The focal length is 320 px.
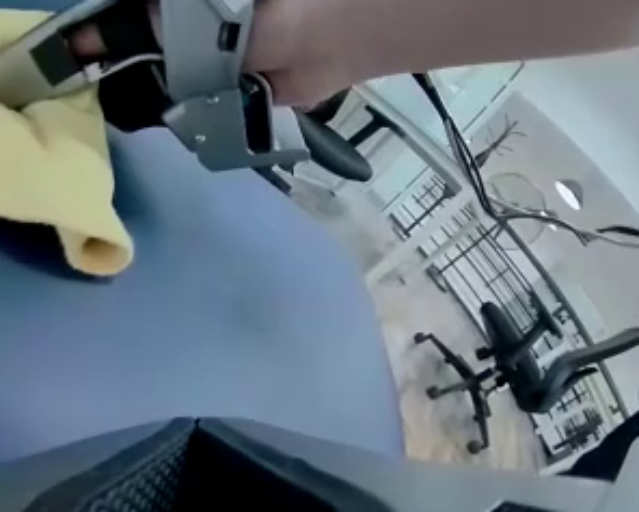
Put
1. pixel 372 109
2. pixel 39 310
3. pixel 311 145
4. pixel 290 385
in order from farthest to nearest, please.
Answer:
pixel 372 109 > pixel 311 145 > pixel 290 385 > pixel 39 310

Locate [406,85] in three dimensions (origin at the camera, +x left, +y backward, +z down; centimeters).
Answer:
(-67.5, -229.4, -118.0)

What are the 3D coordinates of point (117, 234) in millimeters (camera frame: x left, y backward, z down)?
(79, -113, -9)

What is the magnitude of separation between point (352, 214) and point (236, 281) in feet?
7.754

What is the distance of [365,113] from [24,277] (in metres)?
1.849

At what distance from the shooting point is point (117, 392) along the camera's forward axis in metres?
0.095

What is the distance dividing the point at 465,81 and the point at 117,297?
3.502 metres

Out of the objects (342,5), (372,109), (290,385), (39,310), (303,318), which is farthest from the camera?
(372,109)

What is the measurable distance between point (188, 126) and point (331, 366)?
6.66 inches

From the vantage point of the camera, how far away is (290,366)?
0.601ft

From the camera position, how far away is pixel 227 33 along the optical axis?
117 millimetres

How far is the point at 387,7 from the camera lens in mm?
130

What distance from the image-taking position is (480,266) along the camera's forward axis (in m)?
3.275

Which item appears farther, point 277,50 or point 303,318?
point 303,318

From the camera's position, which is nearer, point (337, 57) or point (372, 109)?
point (337, 57)

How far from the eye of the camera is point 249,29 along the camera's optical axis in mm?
122

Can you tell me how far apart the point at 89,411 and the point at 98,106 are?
0.499ft

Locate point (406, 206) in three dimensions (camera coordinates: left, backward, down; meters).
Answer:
(-0.919, -3.581, -0.509)

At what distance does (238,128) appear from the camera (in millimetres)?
156

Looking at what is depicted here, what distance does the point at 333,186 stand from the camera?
2635mm

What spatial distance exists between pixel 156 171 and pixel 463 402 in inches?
77.38

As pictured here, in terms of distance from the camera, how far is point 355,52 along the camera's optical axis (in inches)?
5.70
